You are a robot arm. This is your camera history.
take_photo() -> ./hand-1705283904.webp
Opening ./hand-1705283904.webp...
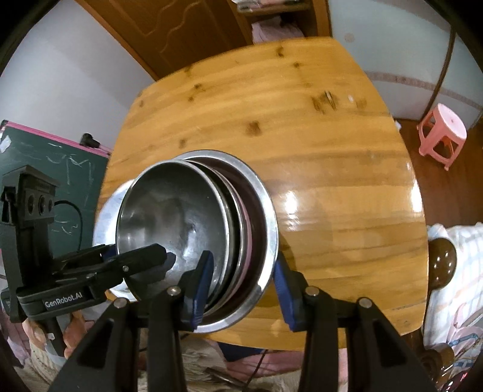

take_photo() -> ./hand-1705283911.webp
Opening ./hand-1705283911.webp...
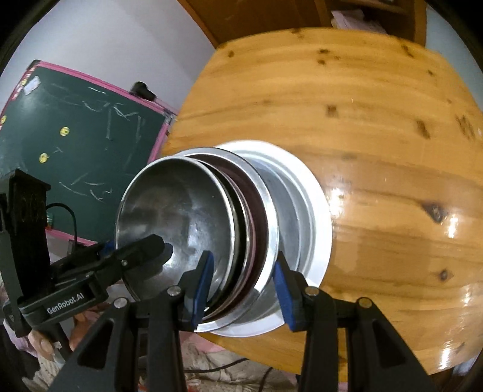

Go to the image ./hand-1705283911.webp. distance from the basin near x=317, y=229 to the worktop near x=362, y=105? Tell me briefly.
Straight line: 18.5 cm.

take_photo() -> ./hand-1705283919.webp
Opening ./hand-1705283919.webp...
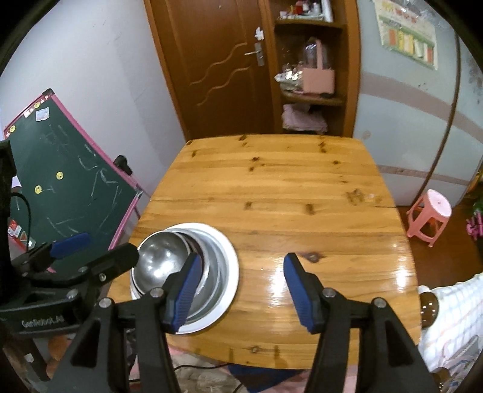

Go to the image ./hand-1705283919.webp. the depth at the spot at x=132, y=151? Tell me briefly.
About 101.7 cm.

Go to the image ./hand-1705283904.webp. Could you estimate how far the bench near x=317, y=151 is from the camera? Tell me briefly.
Around 23.0 cm.

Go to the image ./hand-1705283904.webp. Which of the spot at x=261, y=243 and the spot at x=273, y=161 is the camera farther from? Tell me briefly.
The farther one is the spot at x=273, y=161.

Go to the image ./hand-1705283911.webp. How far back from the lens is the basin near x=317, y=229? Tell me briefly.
About 15.7 cm from the camera.

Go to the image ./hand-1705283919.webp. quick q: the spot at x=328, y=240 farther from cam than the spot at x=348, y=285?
Yes.

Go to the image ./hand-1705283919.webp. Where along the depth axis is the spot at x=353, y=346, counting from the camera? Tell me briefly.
It's 19.3 cm away.

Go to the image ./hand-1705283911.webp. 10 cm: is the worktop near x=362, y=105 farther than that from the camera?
Yes.

